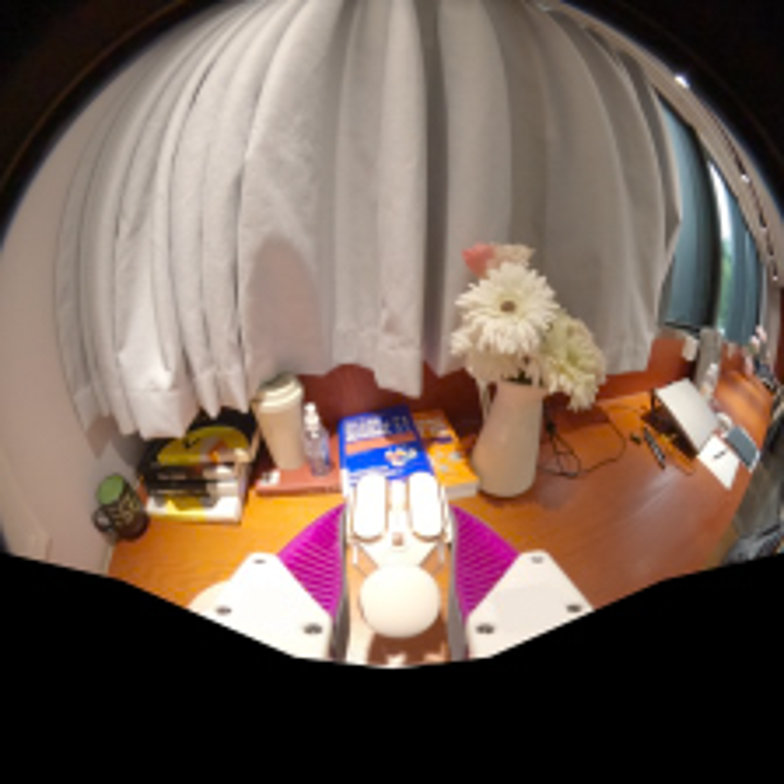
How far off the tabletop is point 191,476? ~6.6 centimeters
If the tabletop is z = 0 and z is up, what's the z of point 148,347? ~31.2 centimeters
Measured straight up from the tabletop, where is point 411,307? ~31.1 centimeters
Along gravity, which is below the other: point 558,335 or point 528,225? point 558,335
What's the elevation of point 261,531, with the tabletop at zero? ~0.0 centimeters
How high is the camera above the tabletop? ~40.5 centimeters
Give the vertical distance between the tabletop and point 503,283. ~35.4 centimeters
